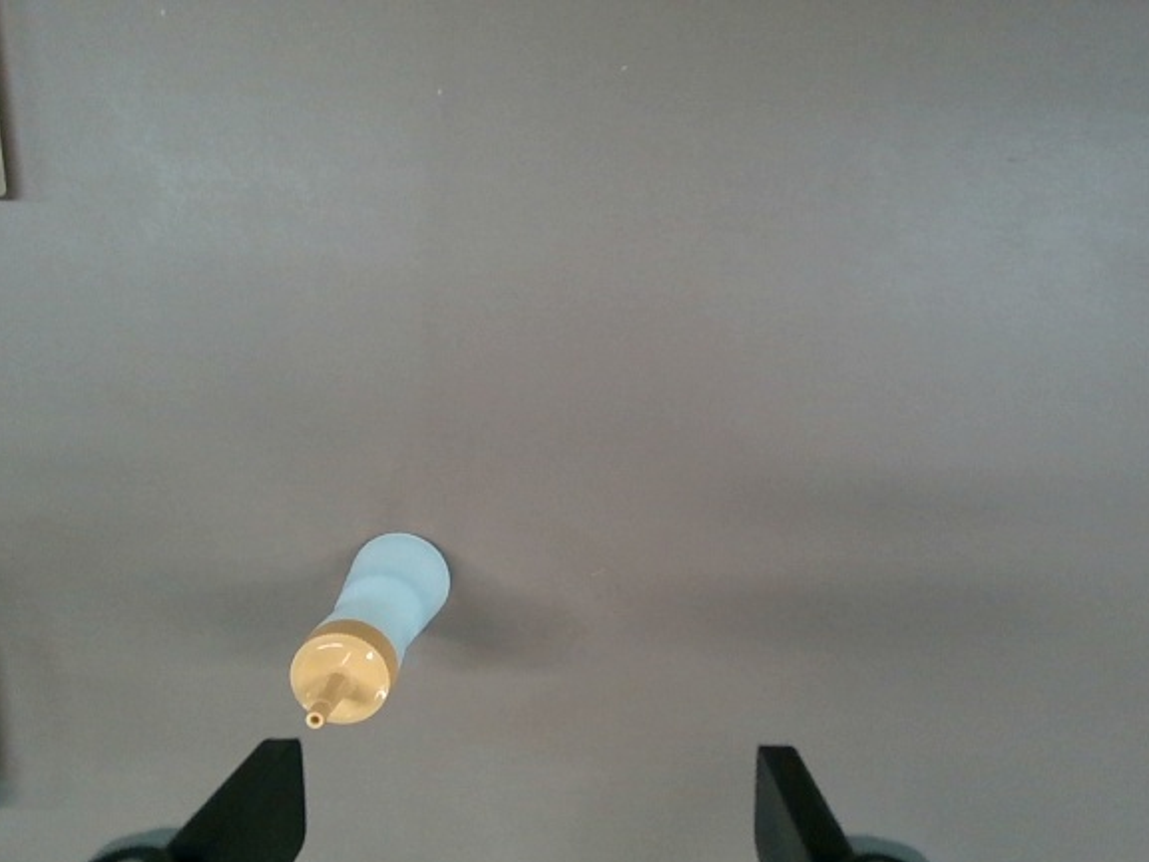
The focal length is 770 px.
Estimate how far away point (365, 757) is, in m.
0.594
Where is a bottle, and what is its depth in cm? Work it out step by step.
Position in the image: (345, 667)
Opposite edges: (332, 612), (402, 654)
Span in the image = √((402 - 332)² + (654 - 612)²) = 82 px
Real span ≈ 4.6 cm
Depth = focal length × real span / span in the image = 770 × 4.6 / 82 = 43.2 cm
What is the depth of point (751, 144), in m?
0.498
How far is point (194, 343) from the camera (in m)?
0.520
